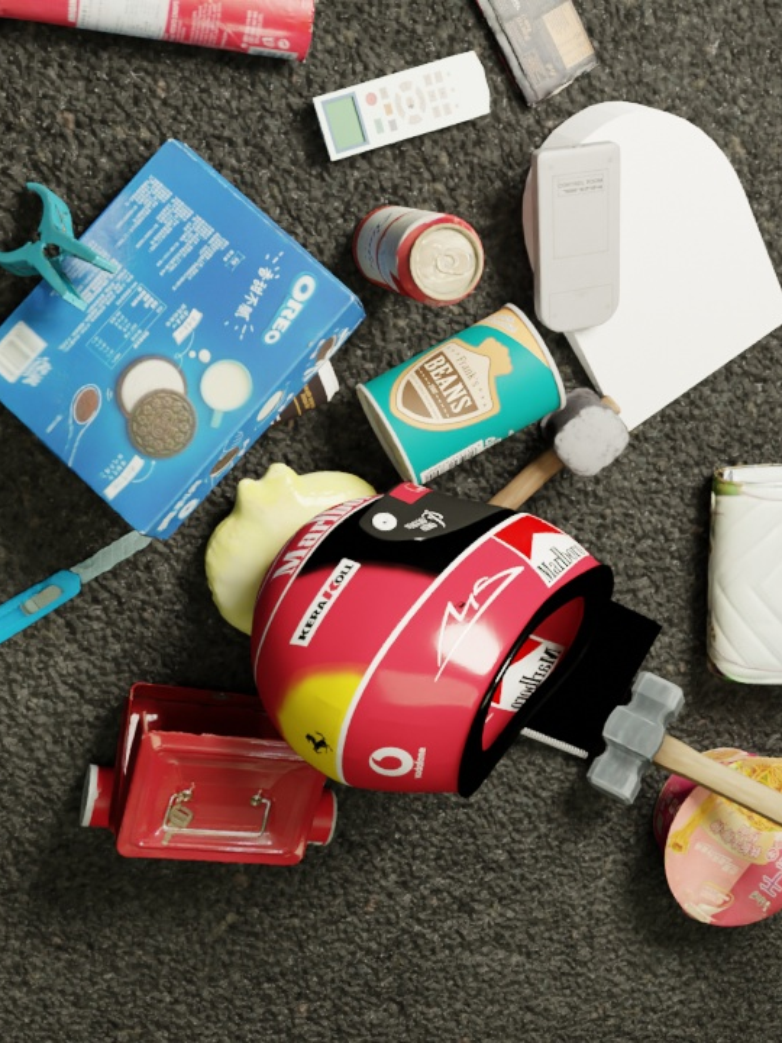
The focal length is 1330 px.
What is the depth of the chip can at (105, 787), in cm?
116.2
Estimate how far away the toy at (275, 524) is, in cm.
111.8
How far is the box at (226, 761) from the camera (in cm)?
110.4
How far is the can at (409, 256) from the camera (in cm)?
102.8
